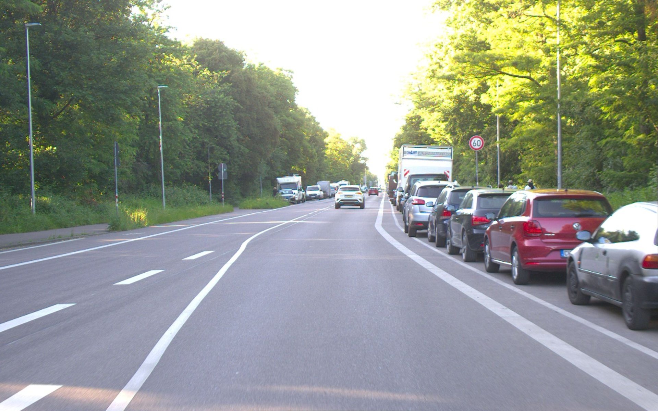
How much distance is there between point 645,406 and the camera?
822cm

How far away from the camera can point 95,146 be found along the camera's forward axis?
5811cm

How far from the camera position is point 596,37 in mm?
44292

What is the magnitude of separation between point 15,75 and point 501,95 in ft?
97.9

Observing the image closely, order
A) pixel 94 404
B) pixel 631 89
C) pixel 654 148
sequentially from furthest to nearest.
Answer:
pixel 654 148 → pixel 631 89 → pixel 94 404

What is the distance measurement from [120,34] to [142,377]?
51922 mm

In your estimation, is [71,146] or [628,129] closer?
[628,129]

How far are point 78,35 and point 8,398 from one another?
49203 millimetres

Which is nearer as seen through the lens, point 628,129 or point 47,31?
point 628,129

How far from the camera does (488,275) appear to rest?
19.3 m

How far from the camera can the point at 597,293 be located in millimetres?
14181

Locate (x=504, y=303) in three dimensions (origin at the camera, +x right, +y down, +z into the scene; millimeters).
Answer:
(2260, 1298, 14924)

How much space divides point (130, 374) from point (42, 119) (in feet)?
164

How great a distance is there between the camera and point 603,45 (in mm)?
45256

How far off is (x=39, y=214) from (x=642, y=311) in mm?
37456

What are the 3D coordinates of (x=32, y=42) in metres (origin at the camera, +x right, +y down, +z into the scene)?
(-13.97, -7.46, 55.71)

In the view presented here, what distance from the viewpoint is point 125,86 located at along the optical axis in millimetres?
58072

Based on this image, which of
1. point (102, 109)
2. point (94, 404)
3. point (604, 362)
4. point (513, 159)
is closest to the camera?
point (94, 404)

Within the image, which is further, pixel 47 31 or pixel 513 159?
pixel 513 159

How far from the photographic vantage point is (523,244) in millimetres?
17849

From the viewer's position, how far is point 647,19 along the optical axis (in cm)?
3723

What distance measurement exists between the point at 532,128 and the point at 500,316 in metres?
55.2

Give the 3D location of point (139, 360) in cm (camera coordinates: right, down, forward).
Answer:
(-161, 137, 1014)
